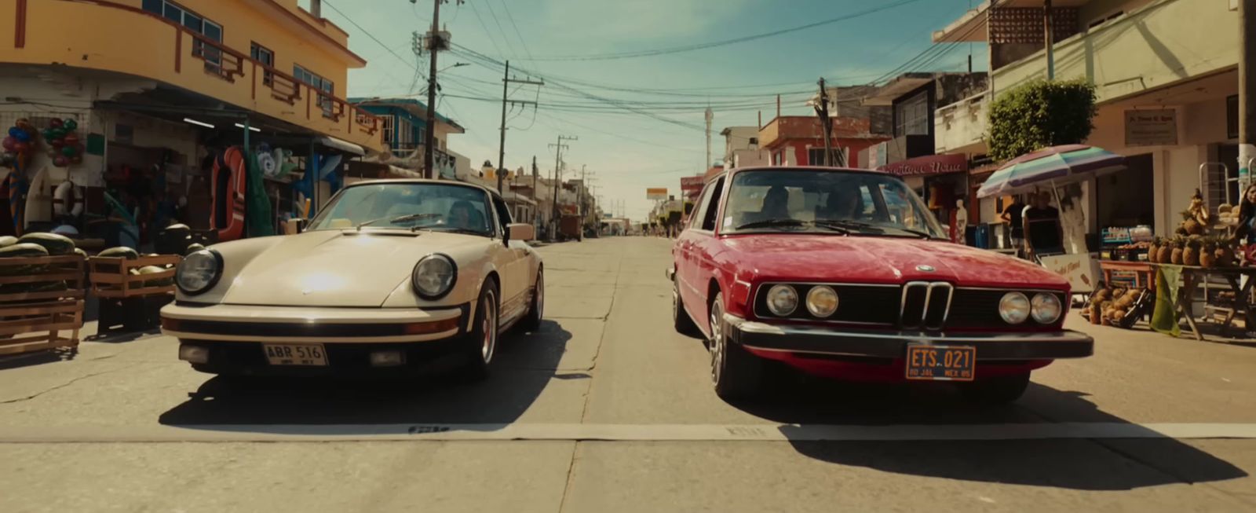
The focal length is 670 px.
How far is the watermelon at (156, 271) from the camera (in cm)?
671.9
